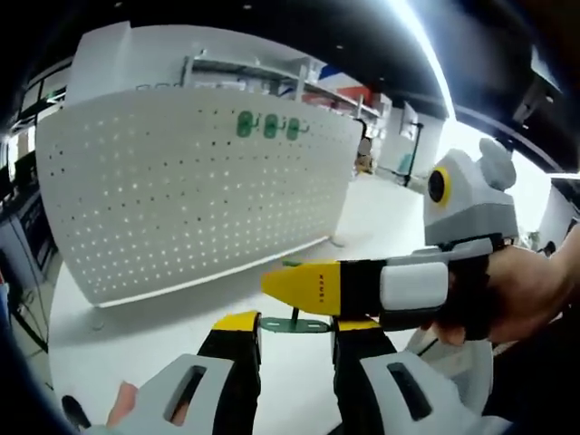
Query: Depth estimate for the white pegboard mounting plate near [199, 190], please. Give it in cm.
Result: 28.5cm
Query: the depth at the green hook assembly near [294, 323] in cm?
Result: 10.1cm
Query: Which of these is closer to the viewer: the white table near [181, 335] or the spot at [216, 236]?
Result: the white table near [181, 335]
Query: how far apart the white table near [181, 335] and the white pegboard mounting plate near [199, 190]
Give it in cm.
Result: 25.3cm
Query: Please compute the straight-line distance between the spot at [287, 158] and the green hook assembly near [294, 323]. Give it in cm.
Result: 32.5cm
